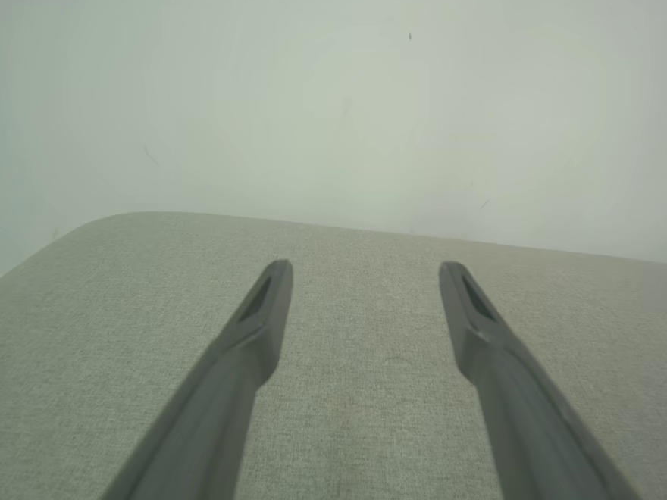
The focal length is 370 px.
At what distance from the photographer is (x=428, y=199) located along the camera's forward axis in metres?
0.653

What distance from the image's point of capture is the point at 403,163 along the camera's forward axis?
24.72 inches

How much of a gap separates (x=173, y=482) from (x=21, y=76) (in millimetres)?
777

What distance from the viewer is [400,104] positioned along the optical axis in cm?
58.8

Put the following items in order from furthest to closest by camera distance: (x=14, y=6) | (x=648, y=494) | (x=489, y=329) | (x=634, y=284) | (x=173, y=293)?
(x=14, y=6) → (x=634, y=284) → (x=173, y=293) → (x=648, y=494) → (x=489, y=329)

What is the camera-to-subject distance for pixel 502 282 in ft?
1.239

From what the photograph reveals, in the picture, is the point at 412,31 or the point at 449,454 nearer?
the point at 449,454

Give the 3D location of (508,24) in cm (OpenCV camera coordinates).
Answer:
(26.4, -34.1, 53.3)

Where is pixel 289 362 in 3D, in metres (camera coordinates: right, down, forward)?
(-0.031, 0.080, 0.258)

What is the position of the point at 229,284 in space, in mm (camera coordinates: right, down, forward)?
(-95, 32, 338)

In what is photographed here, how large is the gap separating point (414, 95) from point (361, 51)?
0.105 meters

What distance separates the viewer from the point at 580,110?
0.579 metres

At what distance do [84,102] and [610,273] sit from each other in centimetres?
81.7

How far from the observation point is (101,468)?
190 mm

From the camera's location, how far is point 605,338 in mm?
306

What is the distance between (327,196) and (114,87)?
15.00 inches

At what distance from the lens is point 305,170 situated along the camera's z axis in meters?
0.637

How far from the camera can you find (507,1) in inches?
20.47

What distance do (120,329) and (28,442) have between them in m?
0.094

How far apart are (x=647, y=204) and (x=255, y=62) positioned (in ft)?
2.446

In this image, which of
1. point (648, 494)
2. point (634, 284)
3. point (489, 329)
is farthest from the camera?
point (634, 284)

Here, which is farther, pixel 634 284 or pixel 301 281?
pixel 634 284

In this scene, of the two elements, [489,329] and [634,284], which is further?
[634,284]
